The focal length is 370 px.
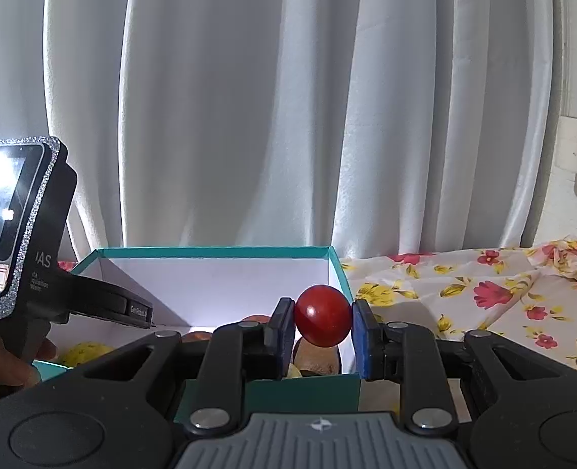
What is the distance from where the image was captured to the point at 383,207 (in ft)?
1.95

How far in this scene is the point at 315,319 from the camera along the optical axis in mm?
134

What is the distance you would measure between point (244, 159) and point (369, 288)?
0.883ft

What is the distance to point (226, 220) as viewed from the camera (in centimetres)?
60.2

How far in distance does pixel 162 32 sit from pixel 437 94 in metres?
0.42

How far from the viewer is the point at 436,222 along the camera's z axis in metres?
0.61

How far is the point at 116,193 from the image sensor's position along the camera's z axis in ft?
1.84

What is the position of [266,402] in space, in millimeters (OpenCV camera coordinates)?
(-16, 111, 232)

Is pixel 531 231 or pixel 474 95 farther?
pixel 531 231

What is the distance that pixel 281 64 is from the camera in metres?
0.51

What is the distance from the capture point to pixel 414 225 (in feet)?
1.99

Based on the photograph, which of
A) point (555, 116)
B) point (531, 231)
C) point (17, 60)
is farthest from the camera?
point (531, 231)

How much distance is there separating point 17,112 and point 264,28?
0.44 m

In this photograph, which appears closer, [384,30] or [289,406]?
[289,406]

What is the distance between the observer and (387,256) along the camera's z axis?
628 millimetres

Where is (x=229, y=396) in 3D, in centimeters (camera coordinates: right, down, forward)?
(-1.1, 3.0, 6.5)

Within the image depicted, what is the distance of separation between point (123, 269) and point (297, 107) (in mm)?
330

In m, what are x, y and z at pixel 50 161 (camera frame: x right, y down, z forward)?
(-0.111, -0.032, 0.147)

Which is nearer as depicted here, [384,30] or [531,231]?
[384,30]

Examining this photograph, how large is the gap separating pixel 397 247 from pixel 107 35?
1.913 feet

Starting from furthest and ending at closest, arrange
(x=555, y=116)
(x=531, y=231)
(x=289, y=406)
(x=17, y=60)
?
(x=531, y=231) > (x=555, y=116) > (x=17, y=60) > (x=289, y=406)

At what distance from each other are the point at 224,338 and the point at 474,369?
0.194ft

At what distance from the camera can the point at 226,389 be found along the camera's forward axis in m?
0.07
